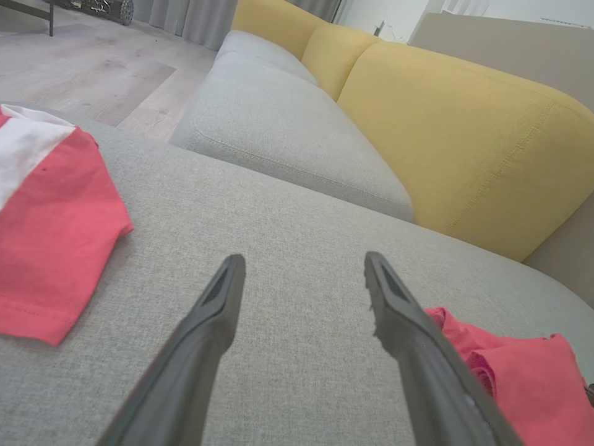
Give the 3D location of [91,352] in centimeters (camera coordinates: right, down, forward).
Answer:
(-10.9, 6.8, 15.6)

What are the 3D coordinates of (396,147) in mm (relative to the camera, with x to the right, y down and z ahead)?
(308, -232, 939)

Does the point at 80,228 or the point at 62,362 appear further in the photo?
the point at 80,228

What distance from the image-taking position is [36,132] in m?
0.208

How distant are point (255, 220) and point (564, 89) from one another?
101.3cm

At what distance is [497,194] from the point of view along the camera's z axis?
63.3 centimetres

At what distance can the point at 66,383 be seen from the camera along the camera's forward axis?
141mm

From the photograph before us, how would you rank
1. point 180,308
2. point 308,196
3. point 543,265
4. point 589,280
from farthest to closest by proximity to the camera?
point 543,265 > point 589,280 > point 308,196 > point 180,308

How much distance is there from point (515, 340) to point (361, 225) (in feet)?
0.691

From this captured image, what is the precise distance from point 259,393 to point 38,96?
141.2 centimetres

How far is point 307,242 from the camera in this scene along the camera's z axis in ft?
1.006

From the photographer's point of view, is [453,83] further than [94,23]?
No

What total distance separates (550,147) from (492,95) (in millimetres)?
176

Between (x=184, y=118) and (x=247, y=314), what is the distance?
0.530 meters

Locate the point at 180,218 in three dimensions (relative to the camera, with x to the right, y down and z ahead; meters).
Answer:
(-0.101, -0.003, 0.265)

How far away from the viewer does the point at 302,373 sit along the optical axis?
0.190 meters

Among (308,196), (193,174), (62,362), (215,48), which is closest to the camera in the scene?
(62,362)

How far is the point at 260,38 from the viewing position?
2456 mm

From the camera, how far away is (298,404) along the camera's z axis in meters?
0.175

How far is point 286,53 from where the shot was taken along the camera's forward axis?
2.294 m

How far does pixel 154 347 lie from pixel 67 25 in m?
2.617

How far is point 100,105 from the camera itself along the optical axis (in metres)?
1.223

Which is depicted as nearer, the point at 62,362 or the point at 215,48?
the point at 62,362
